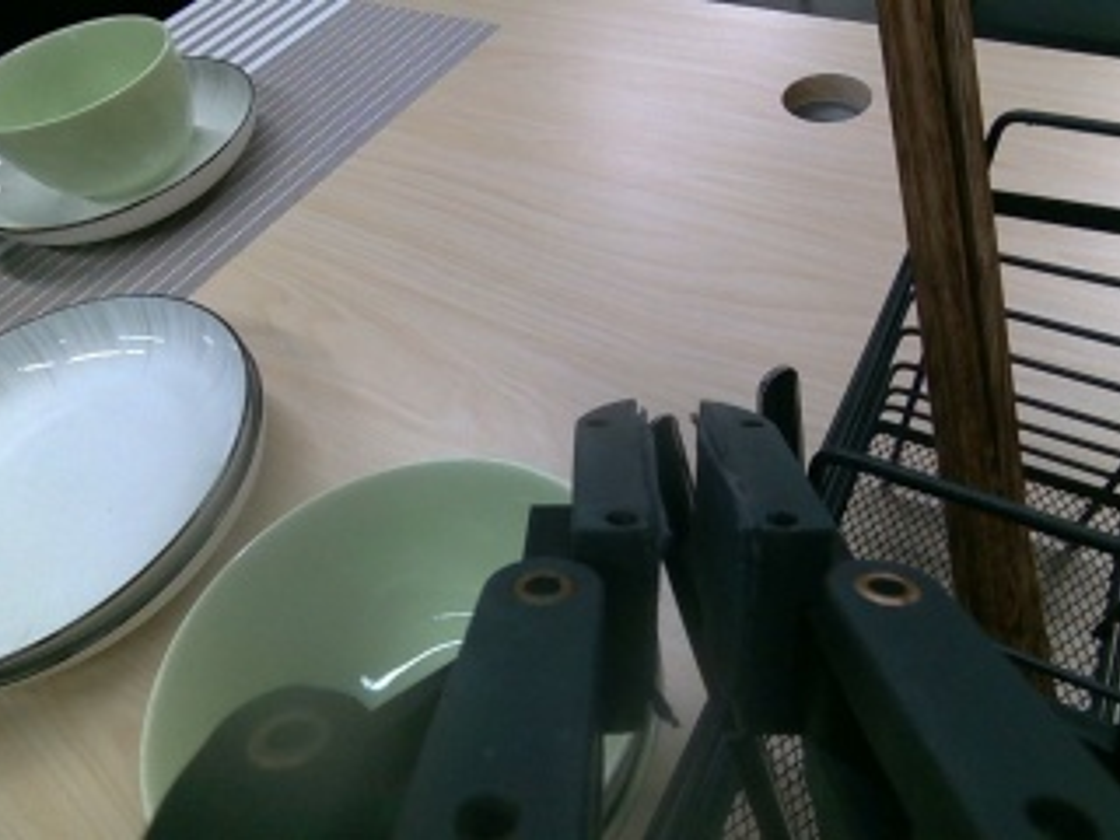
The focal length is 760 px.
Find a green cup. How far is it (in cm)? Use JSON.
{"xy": [110, 57], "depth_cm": 47.2}
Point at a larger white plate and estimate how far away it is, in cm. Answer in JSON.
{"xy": [57, 463], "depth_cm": 33.3}
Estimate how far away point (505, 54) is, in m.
0.513
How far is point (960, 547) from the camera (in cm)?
18.1
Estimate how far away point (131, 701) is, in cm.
27.5
